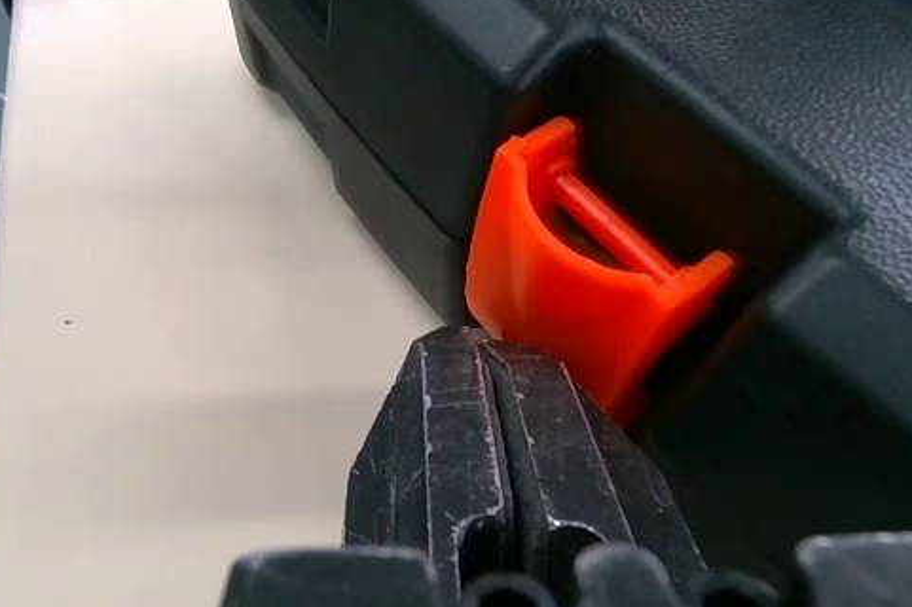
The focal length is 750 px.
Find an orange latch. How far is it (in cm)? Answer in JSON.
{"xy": [586, 272], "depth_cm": 8.1}
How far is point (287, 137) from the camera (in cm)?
15.3
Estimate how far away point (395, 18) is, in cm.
9.8
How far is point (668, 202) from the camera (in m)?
0.09
